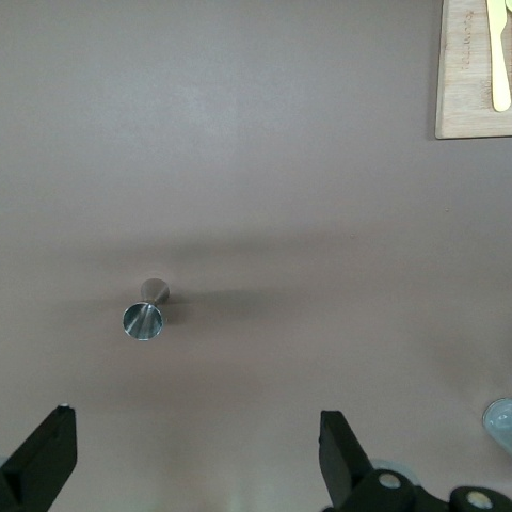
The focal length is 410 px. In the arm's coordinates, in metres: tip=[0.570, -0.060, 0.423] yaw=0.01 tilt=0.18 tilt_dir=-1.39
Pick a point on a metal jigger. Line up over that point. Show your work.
Metal jigger: at (143, 320)
Spot straight below the gripper: (209, 224)
Error right in the picture: about -0.080 m
Error up in the picture: about -0.093 m
Picture right, in the arm's axes = (cos(yaw), sin(yaw)) = (cos(0.01), sin(0.01)) = (1.000, 0.010)
Picture up, in the arm's axes = (-sin(yaw), cos(yaw)) = (-0.010, 1.000)
Move = error right * picture right + error up * picture up = -0.080 * (1.000, 0.010) + (-0.093) * (-0.010, 1.000) = (-0.079, -0.094) m
New position = tip + move = (0.570, -0.060) + (-0.079, -0.094) = (0.491, -0.154) m
Length of the move = sqrt((-0.079)^2 + (-0.094)^2) = 0.123 m
Lined up already (within 0.02 m)? 0.123 >= 0.02, so no
